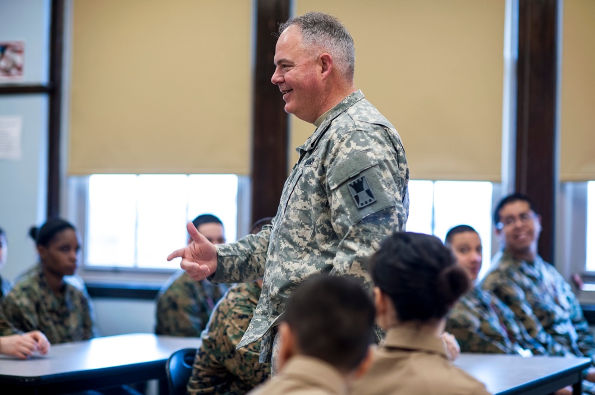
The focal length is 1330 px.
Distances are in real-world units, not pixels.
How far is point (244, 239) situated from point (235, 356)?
821 millimetres

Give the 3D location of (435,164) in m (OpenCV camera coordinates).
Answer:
(0.84, -0.20, 8.09)

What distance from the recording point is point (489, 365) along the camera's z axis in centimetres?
512

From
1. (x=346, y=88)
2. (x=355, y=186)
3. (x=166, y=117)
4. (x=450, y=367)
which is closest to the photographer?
(x=450, y=367)

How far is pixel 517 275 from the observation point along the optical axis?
732 centimetres

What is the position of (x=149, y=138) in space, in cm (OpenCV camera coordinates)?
(-99, -39, 890)

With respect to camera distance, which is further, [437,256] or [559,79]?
[559,79]

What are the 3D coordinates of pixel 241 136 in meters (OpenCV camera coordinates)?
(-0.36, -0.40, 8.59)

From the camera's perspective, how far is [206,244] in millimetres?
3561

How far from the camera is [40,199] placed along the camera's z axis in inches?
360

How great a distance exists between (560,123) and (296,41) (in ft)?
15.7

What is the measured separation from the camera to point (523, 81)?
26.6ft

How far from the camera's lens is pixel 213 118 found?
868 cm

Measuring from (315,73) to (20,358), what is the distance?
217 centimetres

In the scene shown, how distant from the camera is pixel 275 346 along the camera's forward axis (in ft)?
10.9

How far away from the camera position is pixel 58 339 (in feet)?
22.3

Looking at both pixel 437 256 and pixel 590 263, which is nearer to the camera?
pixel 437 256

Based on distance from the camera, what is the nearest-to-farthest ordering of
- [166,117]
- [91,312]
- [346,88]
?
[346,88] → [91,312] → [166,117]

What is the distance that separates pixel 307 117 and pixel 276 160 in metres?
4.78

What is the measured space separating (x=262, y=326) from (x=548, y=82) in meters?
5.07

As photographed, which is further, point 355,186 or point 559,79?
point 559,79

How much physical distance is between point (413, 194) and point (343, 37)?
4838 mm

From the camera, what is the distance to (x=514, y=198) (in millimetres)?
7652
